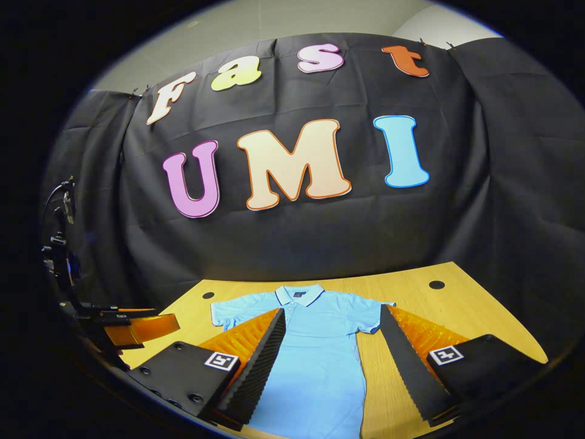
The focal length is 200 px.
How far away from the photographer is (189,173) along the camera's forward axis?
664mm

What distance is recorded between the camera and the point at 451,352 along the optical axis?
0.047m

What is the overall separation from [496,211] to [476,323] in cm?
60.2

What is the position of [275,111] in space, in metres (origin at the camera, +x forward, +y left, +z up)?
(0.610, 0.084, 0.442)

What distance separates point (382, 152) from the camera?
582mm

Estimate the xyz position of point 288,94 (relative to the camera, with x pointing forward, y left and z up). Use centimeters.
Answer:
(59.6, 4.4, 53.2)

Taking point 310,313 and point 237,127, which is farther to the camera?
point 237,127

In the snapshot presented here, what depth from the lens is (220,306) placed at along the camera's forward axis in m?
0.601

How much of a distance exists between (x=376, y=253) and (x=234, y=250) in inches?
21.07

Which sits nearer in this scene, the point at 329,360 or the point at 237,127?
the point at 329,360

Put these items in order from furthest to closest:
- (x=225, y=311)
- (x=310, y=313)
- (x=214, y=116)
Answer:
1. (x=214, y=116)
2. (x=225, y=311)
3. (x=310, y=313)

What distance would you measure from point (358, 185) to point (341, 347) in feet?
1.794

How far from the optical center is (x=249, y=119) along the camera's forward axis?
0.621 metres

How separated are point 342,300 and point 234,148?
68.0cm

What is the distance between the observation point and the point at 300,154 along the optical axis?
0.621 m

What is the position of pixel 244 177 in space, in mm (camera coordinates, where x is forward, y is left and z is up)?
(652, 172, 165)

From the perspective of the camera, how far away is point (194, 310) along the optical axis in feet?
1.937

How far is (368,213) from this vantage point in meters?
0.620

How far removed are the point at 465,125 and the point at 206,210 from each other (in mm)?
1135

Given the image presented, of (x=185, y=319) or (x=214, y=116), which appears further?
(x=214, y=116)

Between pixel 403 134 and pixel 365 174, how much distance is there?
23.4 centimetres

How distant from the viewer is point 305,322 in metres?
0.468

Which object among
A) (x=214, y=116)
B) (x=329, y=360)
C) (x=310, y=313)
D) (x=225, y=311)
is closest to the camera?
(x=329, y=360)
